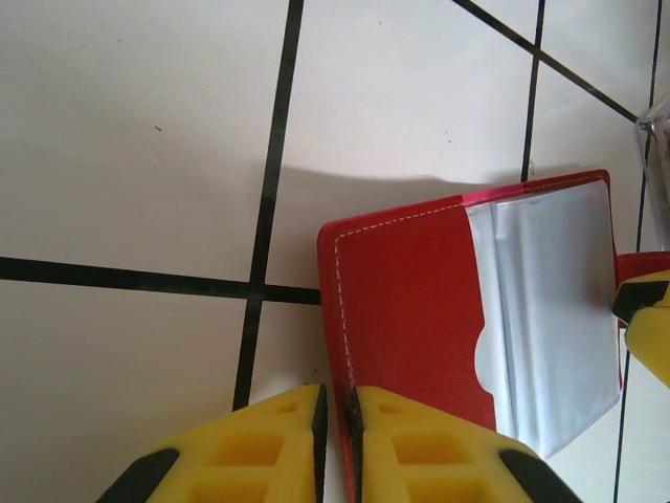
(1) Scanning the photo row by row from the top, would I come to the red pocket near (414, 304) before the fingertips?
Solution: yes
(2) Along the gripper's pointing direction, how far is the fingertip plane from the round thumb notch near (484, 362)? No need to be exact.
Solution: 3 cm
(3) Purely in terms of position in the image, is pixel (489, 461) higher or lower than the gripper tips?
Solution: lower
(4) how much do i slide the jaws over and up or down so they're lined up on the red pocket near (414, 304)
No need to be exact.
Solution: right by 2 cm; up by 1 cm
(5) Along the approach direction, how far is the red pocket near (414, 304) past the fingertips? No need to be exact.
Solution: 2 cm
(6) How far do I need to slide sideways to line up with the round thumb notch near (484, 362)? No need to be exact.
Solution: right by 5 cm
